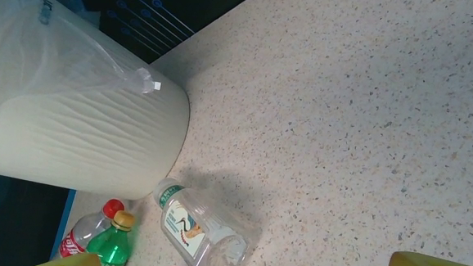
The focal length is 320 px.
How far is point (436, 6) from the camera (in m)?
0.29
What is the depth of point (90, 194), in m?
0.68
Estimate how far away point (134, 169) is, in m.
0.46
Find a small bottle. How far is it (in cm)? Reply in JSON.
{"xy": [110, 245], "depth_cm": 46.6}
